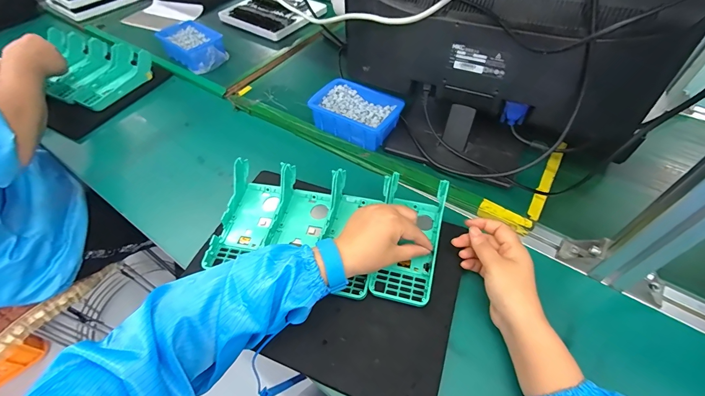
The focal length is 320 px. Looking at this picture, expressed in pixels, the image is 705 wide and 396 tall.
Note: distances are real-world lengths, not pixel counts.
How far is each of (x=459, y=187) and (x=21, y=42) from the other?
0.80 metres

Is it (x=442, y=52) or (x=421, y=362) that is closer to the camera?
(x=421, y=362)

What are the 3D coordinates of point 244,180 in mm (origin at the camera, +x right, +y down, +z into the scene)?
(-170, -27, 508)

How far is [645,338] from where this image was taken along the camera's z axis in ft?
1.22

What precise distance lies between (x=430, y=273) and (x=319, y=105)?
13.27 inches

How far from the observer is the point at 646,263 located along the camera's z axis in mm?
354

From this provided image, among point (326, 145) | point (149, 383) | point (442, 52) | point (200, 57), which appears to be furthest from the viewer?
point (200, 57)

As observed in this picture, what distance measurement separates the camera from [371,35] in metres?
0.50

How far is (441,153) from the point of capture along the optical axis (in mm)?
527

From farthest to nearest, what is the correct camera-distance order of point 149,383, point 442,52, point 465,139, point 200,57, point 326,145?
point 200,57, point 326,145, point 465,139, point 442,52, point 149,383

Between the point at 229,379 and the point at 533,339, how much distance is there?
98.8cm

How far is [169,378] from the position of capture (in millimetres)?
310

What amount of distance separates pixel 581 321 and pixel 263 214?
1.445ft

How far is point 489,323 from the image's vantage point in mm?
376

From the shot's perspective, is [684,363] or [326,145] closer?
[684,363]

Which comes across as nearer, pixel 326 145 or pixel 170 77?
pixel 326 145

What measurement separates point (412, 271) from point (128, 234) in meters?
0.66

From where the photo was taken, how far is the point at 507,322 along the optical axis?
0.34 meters

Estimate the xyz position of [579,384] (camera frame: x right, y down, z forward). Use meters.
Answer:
(0.205, 0.168, 0.292)

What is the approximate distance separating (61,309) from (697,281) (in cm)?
110.8

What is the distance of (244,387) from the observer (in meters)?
1.00

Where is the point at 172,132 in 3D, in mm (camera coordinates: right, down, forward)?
(-411, -149, 738)

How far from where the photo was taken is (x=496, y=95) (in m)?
0.46
